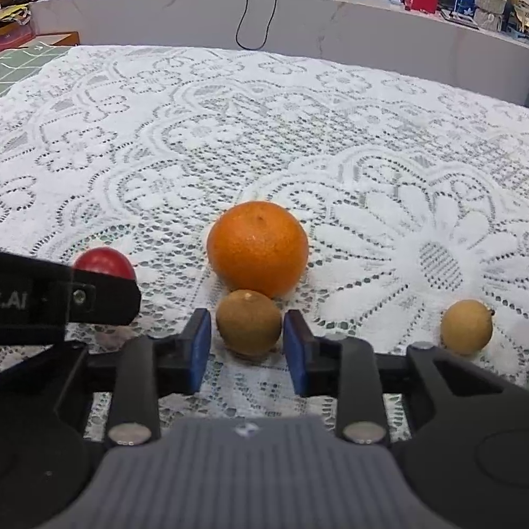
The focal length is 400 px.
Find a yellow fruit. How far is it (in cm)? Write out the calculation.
Pixel: (246, 316)
Edges: (248, 290), (248, 355)
Apparent span = 355 - 290 = 65 px
Physical span ≈ 2.7 cm
Depth = focal length * physical span / apparent span = 400 * 2.7 / 65 = 16.6 cm
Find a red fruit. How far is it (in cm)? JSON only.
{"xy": [104, 260], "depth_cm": 15.5}
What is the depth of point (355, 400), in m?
0.068
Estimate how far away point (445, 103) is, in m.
0.380
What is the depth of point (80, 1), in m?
1.576
